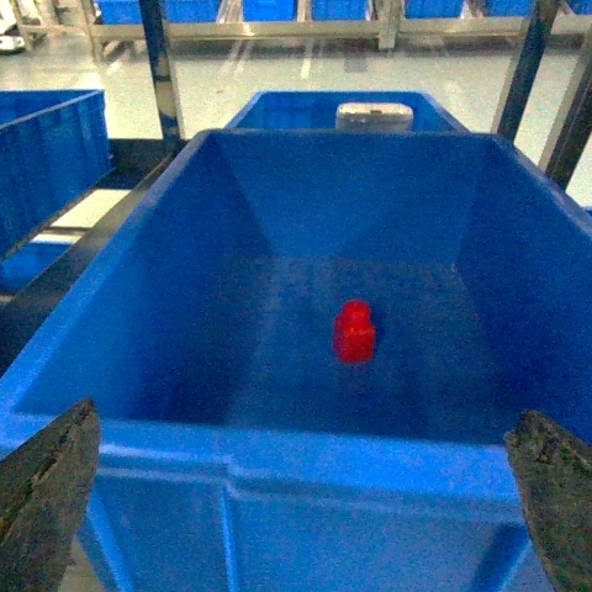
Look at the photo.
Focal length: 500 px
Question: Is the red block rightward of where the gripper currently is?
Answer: Yes.

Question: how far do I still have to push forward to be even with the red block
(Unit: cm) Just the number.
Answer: 32.1

